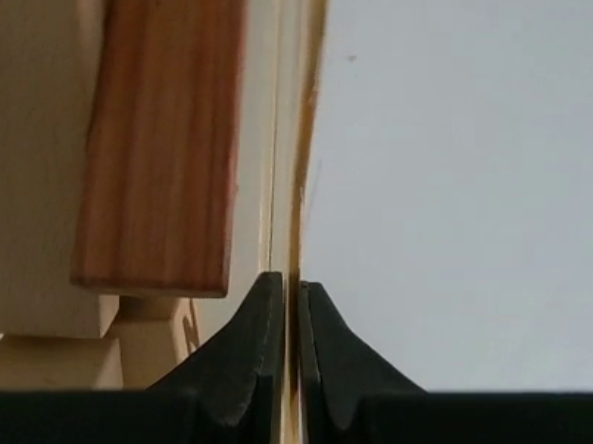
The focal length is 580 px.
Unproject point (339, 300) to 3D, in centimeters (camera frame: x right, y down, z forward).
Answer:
(5.9, 10.9, 80.8)

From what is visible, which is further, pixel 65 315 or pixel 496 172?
pixel 496 172

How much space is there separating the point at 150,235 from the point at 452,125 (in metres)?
0.606

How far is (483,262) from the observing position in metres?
0.753

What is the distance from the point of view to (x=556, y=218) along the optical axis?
0.712m

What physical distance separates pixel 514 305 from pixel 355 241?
23.2 centimetres

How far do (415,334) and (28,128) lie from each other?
75.9 centimetres

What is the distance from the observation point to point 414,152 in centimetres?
69.5

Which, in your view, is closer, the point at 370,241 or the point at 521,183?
the point at 521,183

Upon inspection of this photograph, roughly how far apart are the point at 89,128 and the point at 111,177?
0.011 m

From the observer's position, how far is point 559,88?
0.642 metres

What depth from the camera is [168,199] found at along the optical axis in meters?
0.118

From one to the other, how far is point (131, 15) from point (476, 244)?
68.4 centimetres

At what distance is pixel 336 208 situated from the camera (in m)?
0.740

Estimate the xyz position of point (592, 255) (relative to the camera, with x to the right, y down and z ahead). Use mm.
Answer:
(374, 42, 729)

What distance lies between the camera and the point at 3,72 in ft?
0.371

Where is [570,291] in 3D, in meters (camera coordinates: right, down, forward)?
(0.359, 0.092, 0.758)

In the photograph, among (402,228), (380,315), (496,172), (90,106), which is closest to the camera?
(90,106)

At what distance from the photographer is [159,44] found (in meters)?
0.117

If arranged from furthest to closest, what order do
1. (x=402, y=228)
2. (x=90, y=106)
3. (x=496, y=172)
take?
(x=402, y=228)
(x=496, y=172)
(x=90, y=106)

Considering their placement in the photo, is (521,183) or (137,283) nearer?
(137,283)

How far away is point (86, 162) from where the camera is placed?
119 mm

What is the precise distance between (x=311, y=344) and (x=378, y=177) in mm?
631
